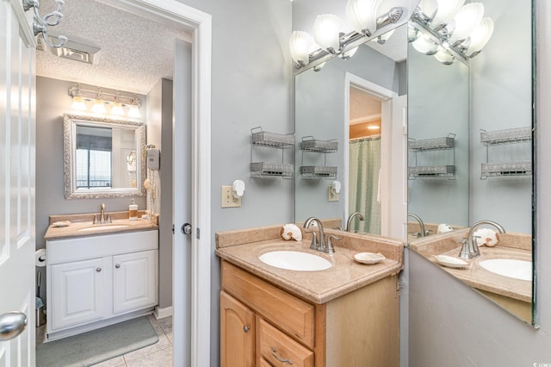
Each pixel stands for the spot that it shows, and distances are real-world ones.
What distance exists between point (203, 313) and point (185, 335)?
10.2 inches

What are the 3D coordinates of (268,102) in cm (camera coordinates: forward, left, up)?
(165, 5, 51)

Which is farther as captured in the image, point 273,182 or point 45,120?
point 45,120

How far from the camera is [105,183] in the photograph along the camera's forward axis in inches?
107

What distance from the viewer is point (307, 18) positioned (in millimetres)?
1672

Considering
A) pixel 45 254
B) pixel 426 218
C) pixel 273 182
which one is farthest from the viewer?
pixel 45 254

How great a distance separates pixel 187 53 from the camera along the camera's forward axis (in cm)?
153

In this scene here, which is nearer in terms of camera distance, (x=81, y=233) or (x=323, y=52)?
(x=323, y=52)

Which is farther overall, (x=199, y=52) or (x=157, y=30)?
(x=157, y=30)

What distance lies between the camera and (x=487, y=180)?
0.71 meters

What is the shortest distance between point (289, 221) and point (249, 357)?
81cm

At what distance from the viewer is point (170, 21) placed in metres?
1.32

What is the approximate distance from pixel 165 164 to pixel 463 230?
7.74 ft

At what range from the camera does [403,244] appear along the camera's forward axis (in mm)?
1173

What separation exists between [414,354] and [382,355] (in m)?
0.16

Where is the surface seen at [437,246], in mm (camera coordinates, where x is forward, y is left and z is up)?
(945, -588, -229)

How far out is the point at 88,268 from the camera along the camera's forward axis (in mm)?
2176

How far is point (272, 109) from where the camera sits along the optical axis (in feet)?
5.47

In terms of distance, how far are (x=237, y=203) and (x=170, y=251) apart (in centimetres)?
139

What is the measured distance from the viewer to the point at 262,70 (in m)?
1.62

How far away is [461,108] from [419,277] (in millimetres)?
678

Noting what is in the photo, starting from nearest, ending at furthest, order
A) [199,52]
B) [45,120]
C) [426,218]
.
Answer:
[426,218], [199,52], [45,120]

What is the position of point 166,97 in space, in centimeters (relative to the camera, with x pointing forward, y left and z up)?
(247, 103, 81)
